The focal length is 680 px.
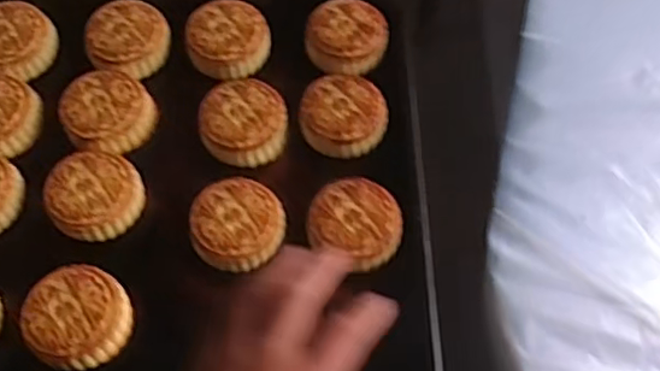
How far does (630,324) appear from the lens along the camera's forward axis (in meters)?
0.584

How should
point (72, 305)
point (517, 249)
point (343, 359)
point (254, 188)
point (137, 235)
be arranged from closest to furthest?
1. point (343, 359)
2. point (72, 305)
3. point (254, 188)
4. point (517, 249)
5. point (137, 235)

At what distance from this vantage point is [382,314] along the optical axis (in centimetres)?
39.7

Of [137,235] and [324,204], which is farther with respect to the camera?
[137,235]

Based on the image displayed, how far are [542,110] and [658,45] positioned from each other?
0.160 m

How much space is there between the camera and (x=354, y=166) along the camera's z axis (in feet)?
1.943

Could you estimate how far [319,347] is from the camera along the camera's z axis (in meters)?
0.374

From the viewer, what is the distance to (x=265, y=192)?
0.559m

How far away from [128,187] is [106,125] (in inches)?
2.47

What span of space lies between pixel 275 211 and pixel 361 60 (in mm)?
170

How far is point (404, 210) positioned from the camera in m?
0.561

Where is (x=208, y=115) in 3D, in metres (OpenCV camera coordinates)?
(-0.104, -0.060, 0.587)

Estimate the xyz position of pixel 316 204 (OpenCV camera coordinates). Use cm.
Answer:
(-1.1, 1.5, 55.4)

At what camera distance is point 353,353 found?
371 mm

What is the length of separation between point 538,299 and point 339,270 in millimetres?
261

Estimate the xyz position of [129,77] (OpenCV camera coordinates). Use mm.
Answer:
(-177, -95, 603)

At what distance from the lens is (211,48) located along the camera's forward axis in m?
0.615

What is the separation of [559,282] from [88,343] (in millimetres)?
394

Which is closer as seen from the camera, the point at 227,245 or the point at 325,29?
the point at 227,245

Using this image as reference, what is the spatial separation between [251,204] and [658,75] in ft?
1.506

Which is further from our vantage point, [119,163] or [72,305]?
[119,163]

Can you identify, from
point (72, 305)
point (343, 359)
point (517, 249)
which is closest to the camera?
point (343, 359)

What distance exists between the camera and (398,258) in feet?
1.789
